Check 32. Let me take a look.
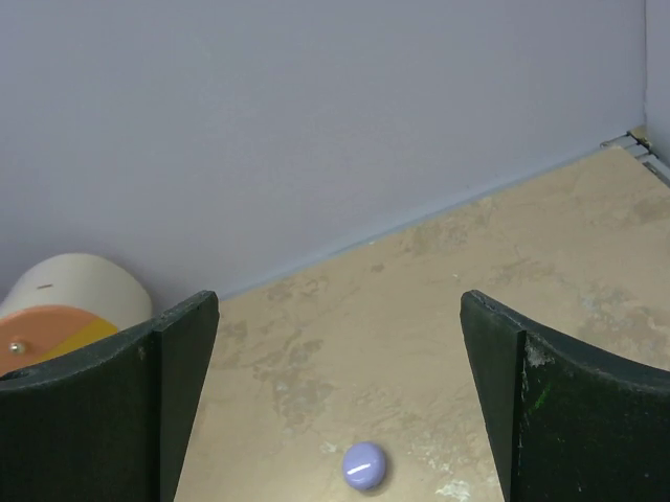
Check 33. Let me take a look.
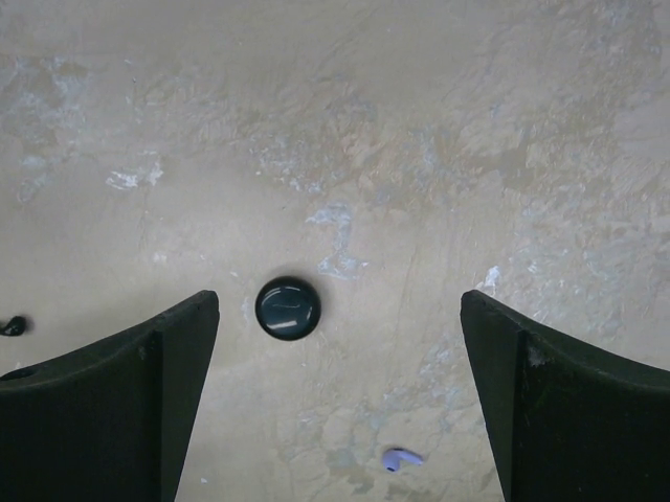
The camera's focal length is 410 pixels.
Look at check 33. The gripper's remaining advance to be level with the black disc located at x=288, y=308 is 7.6 cm.
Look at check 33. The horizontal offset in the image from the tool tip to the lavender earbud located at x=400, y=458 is 4.9 cm right.
